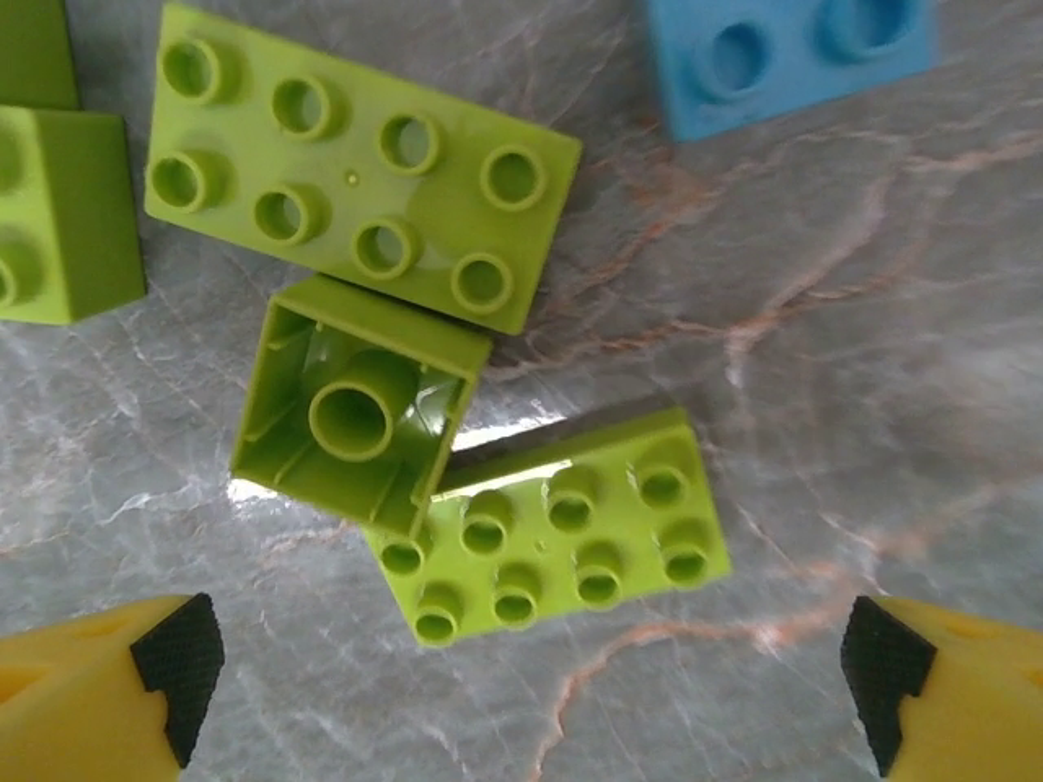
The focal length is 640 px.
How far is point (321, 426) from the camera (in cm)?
10.0
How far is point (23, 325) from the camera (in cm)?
12.0
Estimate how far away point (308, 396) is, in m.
0.109
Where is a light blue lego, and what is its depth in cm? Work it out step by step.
Location: (740, 64)
Endpoints: (659, 70), (923, 70)
Size in the image = 923 - 659 = 264 px
Actual size ≈ 3.2 cm
Depth = focal length · actual size / size in the image = 640 · 3.2 / 264 = 7.8 cm
